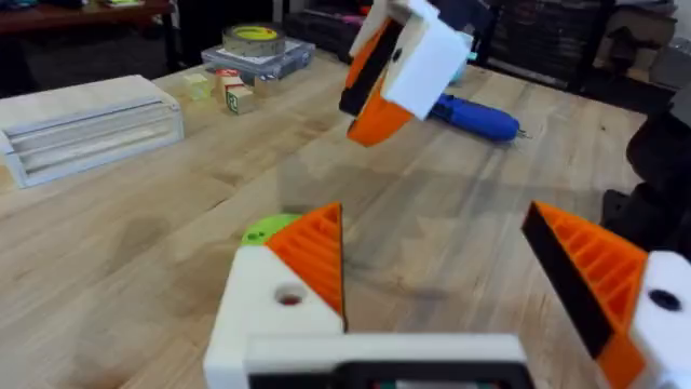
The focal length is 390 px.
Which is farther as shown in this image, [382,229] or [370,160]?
[370,160]

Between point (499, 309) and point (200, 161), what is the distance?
374 mm

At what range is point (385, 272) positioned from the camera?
1.239 feet

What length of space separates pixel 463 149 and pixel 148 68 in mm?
2801

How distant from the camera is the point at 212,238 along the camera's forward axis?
0.388 m

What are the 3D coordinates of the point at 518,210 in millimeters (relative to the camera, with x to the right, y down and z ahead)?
(217, 14, 484)

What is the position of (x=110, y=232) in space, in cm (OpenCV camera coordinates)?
(-22.3, 3.3, 37.8)

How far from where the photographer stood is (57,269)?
13.26 inches

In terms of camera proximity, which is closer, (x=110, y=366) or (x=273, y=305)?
(x=273, y=305)

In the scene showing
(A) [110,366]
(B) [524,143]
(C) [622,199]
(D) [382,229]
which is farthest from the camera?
(B) [524,143]

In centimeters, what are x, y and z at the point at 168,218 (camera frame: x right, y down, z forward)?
(-17.7, 2.1, 40.1)

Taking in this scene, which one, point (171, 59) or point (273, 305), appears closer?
point (273, 305)

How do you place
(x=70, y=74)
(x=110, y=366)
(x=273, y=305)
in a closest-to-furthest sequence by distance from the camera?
1. (x=273, y=305)
2. (x=110, y=366)
3. (x=70, y=74)

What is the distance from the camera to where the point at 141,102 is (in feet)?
1.607

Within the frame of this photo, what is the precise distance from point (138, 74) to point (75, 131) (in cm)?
261.4

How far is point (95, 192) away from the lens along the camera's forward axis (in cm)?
42.0

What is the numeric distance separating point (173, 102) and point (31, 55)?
305.9cm

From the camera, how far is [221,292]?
1.108 ft

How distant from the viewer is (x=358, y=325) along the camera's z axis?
0.327 metres

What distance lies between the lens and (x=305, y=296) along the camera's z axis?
0.113 metres

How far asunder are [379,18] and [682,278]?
0.285 m

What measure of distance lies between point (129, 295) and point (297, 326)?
0.284 meters

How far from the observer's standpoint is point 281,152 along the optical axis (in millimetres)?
525
